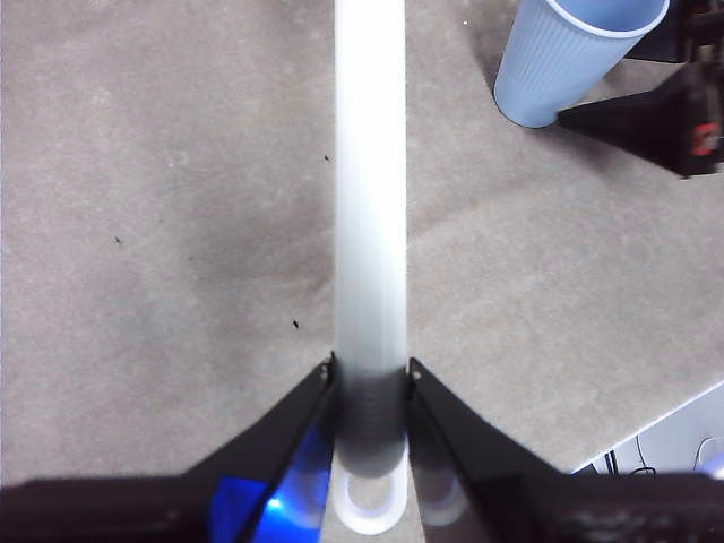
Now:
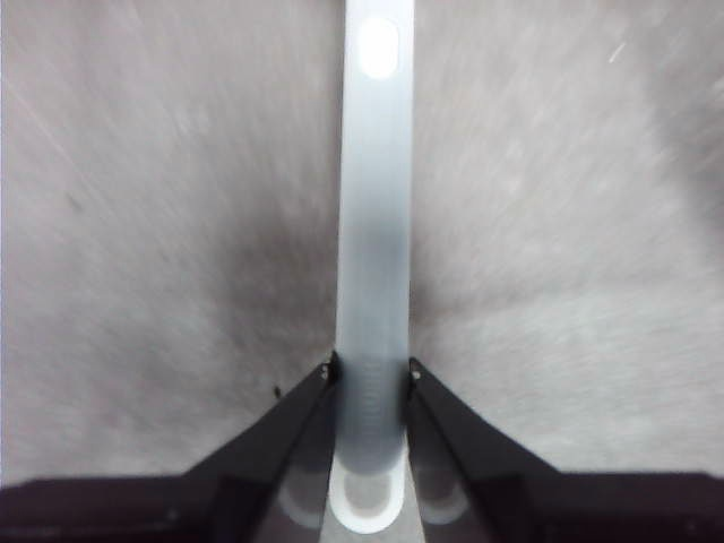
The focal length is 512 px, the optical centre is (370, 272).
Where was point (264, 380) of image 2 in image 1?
[282, 318]
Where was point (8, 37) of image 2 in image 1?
[18, 136]
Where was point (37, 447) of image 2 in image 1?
[151, 399]
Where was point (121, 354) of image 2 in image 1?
[184, 328]
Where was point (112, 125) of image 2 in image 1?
[120, 178]
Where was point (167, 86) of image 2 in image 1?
[148, 140]
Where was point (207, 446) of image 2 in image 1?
[259, 367]
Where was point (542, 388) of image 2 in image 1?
[465, 273]
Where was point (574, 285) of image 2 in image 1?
[470, 200]
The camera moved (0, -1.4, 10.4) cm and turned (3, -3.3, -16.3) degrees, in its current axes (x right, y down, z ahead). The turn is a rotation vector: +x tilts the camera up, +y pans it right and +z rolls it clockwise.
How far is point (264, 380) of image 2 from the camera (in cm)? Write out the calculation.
Same point in image 1: (282, 318)
Lens distortion: small
With the camera's turn undone = (282, 318) rotated by (-3, 3.3, 16.3) degrees = (298, 322)
Parallax in y = 322 - 380 = -58 px
Pixels from centre = 322 - 272 = 50 px
Depth = (focal length · move down - pixels from centre · move ahead) / parallax = (512 · (-1.4) - 50 · 10.4) / (-58) = (-716.8 - 520) / (-58) = -1236.8 / (-58) = 21.3 cm
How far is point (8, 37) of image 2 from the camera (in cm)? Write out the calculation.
Same point in image 1: (18, 136)
Lens distortion: small
With the camera's turn undone = (18, 136) rotated by (-3, 3.3, 16.3) degrees = (110, 84)
Parallax in x = 110 - 8 = 102 px
Pixels from centre = 110 - 370 = -260 px
Depth = (focal length · move right - pixels from centre · move ahead) / parallax = (512 · 0 - (-260) · 10.4) / 102 = (0 - (-2704)) / 102 = 2704 / 102 = 26.5 cm
